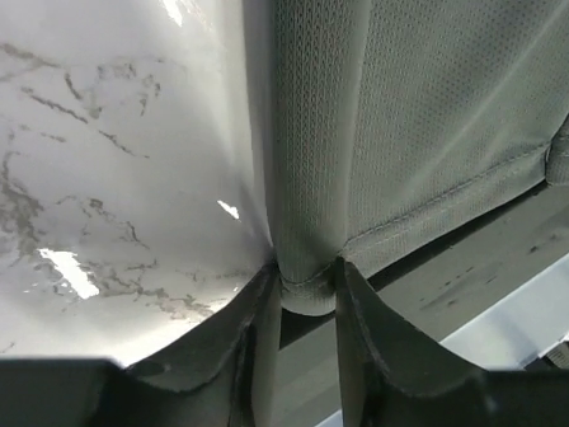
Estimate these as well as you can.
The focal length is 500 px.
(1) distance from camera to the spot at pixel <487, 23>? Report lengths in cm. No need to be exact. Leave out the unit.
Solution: 11
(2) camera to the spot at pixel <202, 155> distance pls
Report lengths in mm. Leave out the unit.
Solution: 104
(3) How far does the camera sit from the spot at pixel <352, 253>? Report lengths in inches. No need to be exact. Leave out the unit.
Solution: 6
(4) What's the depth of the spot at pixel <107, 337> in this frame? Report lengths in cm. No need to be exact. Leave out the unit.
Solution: 13
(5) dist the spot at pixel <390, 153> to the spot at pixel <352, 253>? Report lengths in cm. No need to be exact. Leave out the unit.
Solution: 4
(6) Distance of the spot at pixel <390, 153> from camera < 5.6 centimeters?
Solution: No.
